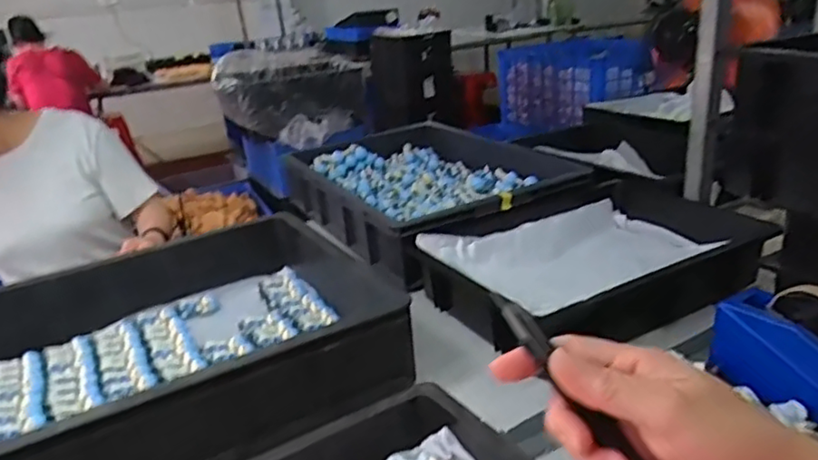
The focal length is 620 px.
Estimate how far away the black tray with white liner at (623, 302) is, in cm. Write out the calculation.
Edges: (424, 288), (780, 233)
Physical span ≈ 52.2 cm
Span in the image = √((780 − 424)² + (288 − 233)²) = 360 px
Depth = focal length × physical span / span in the image = 620 × 52.2 / 360 = 89.9 cm
